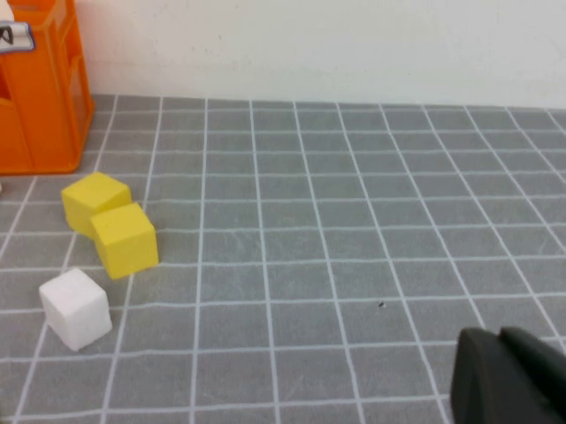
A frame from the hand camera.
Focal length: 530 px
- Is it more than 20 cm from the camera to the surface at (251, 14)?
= Yes
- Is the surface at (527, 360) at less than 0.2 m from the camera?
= Yes
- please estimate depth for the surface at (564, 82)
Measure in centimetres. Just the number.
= 67.7
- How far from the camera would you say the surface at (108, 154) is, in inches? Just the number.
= 21.0
